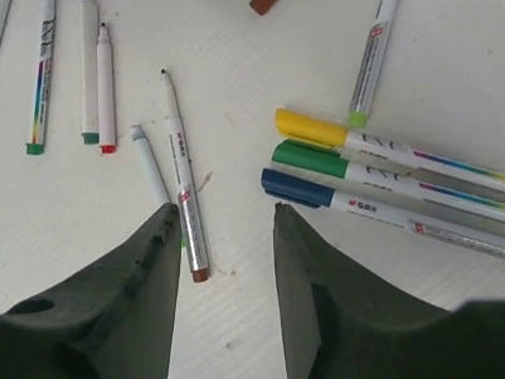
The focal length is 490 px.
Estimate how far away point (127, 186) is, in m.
0.314
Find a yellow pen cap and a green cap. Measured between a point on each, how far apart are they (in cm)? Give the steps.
Yellow pen cap: at (301, 127), depth ≈ 27.5 cm
Green cap: at (296, 154), depth ≈ 27.5 cm
Difference in the image plane ≈ 1.5 cm
Depth difference = 27.5 − 27.5 = 0.0 cm
Straight-line distance = √(difference in the image plane² + depth difference²) = √(1.5² + 0.0²) = 1.5 cm
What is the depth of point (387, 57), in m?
0.273
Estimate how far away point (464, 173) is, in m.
0.249
